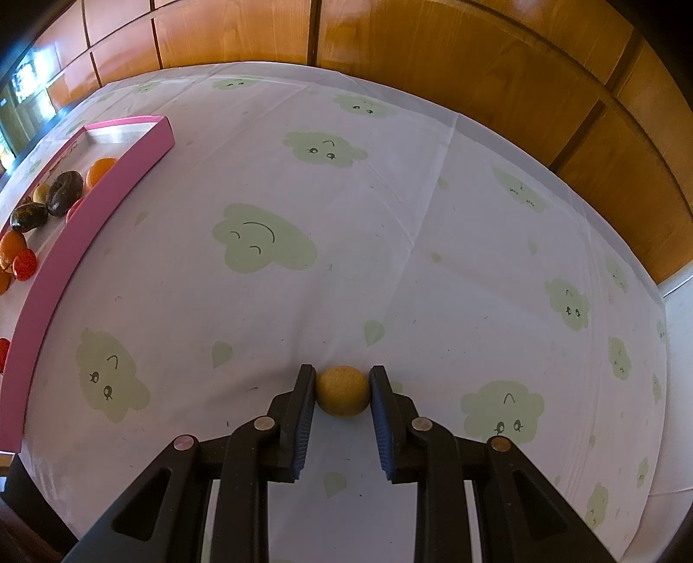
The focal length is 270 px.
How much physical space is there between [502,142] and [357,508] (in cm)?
38.1

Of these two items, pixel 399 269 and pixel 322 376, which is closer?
pixel 322 376

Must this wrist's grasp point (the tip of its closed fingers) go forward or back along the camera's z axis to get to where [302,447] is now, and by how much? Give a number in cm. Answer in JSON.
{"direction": "back", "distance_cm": 5.0}

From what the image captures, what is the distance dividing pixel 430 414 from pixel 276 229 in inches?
5.32

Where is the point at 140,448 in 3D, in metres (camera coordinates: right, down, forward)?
(-0.105, 0.077, 0.092)

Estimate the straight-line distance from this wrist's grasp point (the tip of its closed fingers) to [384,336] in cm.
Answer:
2.9

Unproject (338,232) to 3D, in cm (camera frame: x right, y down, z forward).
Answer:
(-0.2, -4.1, 15.7)

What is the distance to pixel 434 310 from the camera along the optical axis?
0.477 ft

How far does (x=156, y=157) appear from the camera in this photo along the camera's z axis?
0.16m

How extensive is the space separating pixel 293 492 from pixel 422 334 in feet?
0.34

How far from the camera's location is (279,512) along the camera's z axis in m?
0.09

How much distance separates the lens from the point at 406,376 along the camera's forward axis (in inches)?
5.09

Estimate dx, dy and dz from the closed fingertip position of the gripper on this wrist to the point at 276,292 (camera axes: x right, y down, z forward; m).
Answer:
(-0.035, -0.041, 0.009)

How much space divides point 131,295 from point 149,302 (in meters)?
0.02

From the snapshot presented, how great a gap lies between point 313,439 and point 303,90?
1.067 feet

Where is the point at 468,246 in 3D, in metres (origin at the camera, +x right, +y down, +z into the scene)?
(0.088, -0.038, 0.167)

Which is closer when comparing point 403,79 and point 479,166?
point 479,166

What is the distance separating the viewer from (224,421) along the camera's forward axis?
0.11 m

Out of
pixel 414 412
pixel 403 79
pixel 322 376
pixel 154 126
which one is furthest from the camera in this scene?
pixel 403 79

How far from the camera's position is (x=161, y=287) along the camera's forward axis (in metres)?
0.13

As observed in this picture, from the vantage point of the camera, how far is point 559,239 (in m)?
0.19

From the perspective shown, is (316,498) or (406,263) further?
(406,263)

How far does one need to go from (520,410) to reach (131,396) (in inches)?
8.87

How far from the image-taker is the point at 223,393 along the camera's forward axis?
11.4 cm

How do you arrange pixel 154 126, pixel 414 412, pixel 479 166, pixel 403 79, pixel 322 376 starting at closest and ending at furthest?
pixel 414 412 < pixel 322 376 < pixel 154 126 < pixel 479 166 < pixel 403 79

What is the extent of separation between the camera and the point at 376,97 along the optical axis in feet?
0.78

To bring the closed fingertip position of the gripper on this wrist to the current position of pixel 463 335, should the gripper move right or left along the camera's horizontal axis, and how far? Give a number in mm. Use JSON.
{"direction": "right", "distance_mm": 70}
